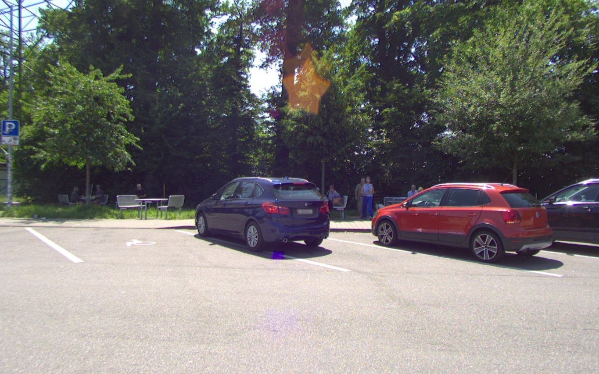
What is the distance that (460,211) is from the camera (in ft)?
29.6

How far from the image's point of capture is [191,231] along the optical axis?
41.0 ft

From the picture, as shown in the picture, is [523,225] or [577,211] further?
[577,211]

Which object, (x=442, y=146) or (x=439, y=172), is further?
(x=439, y=172)

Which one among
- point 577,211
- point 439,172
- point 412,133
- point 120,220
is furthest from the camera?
point 412,133

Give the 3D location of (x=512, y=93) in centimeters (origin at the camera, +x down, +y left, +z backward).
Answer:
(-320, -752, -1588)

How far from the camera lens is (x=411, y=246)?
1023 centimetres

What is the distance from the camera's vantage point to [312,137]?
1755 cm

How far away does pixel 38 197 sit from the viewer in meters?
29.5

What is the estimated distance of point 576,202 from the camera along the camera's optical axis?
32.8 ft

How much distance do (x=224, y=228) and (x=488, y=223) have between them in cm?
567

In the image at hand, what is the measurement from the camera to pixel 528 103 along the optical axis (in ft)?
58.2

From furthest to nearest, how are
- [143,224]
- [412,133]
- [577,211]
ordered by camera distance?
1. [412,133]
2. [143,224]
3. [577,211]

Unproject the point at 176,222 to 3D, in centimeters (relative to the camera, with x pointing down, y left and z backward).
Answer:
(114, 420, -1461)

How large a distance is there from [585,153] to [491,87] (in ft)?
17.3

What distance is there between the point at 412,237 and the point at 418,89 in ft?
55.7

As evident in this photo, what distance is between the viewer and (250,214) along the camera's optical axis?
9.26 metres

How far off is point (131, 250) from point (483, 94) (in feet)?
46.4

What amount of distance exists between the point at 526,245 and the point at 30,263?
29.2ft

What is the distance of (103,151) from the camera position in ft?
58.6

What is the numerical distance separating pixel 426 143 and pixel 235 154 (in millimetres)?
12496

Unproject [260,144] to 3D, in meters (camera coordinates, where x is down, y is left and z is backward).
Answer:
(-2.58, 2.43, -26.87)
